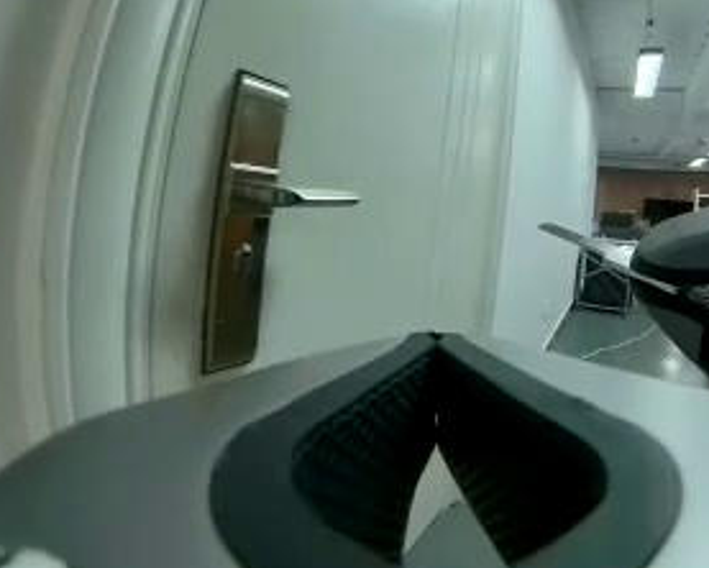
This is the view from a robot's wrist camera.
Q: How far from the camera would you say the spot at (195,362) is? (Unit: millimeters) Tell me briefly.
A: The range from the camera to the spot at (195,362) is 427 millimeters.
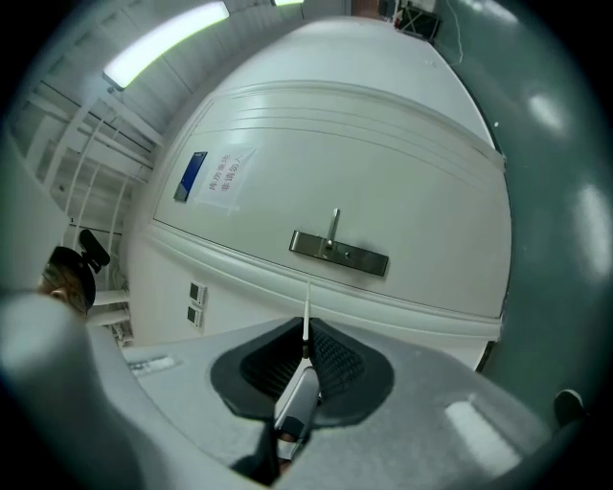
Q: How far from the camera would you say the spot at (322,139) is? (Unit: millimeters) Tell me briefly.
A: The range from the camera to the spot at (322,139) is 501 millimeters.
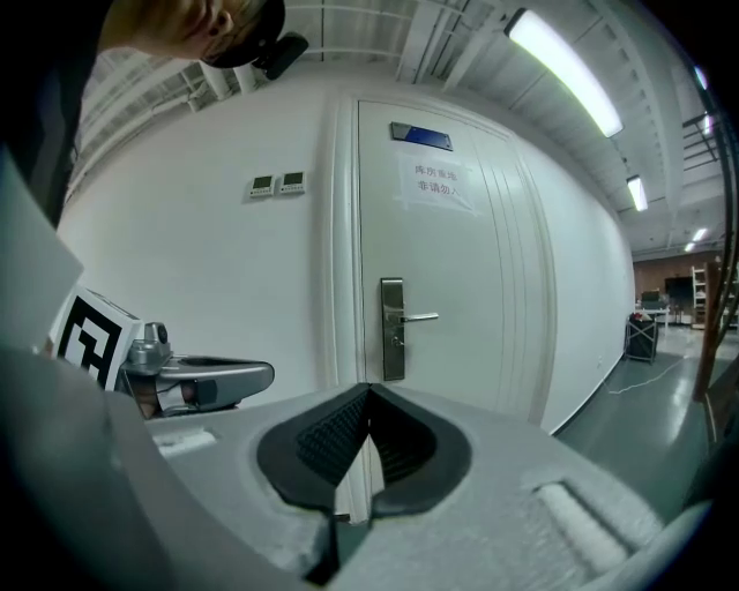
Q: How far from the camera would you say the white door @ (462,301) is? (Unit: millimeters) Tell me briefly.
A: The range from the camera to the white door @ (462,301) is 564 millimeters.
